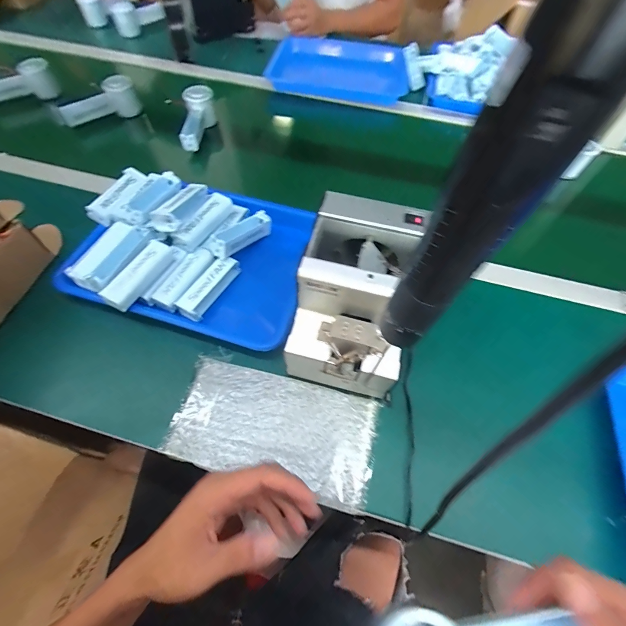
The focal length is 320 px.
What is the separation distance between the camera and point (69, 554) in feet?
2.06

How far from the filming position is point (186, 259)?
18.46 inches

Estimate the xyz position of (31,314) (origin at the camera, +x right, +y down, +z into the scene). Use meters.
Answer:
(-0.384, 0.001, 0.441)

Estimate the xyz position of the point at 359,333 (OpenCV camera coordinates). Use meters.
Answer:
(0.048, 0.021, 0.331)

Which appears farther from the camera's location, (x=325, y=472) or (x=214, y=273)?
(x=214, y=273)

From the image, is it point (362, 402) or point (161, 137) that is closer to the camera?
point (362, 402)

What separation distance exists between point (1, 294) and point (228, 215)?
0.33 m

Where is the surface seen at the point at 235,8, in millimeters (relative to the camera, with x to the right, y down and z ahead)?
(-211, -827, 878)

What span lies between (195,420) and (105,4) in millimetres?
1152

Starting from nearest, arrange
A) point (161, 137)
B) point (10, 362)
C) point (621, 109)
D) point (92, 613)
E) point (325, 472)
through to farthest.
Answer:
point (92, 613) → point (325, 472) → point (10, 362) → point (621, 109) → point (161, 137)

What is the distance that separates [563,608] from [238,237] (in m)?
0.48

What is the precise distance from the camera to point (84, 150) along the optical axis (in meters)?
0.70

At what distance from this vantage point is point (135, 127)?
0.75 metres

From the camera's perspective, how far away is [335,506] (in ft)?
1.12

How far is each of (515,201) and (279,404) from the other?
330mm

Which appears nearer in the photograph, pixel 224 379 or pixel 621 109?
pixel 224 379

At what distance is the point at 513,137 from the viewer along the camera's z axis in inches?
4.29

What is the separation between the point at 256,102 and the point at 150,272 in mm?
866

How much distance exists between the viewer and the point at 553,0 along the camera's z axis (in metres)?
0.09

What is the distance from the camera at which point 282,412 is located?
1.270 ft

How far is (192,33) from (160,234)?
66.1 centimetres

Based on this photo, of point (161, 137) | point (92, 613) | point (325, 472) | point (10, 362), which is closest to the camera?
point (92, 613)

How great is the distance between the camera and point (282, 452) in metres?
0.36
